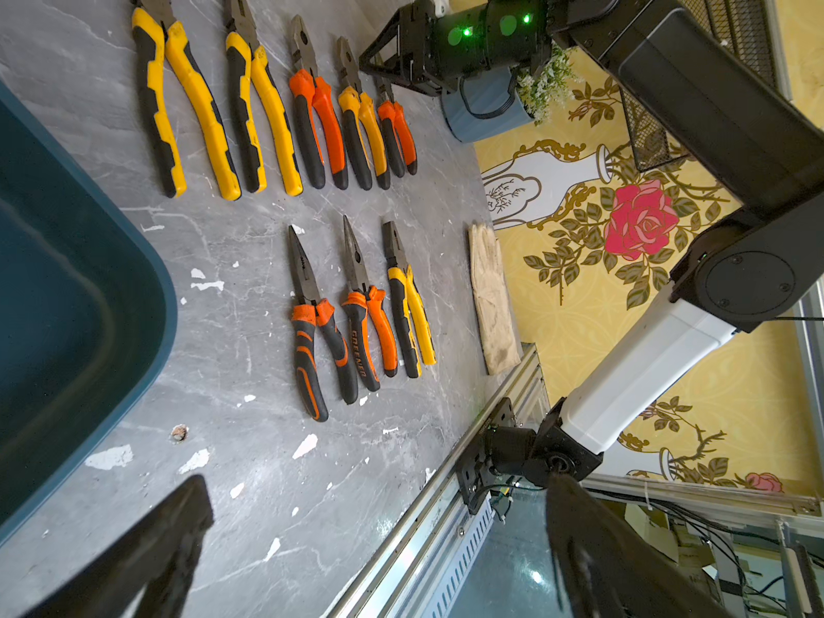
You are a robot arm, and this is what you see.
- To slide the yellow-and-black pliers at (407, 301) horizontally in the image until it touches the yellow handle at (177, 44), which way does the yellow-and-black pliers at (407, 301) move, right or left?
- left
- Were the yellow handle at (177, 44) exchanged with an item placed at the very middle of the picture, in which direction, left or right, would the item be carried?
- left
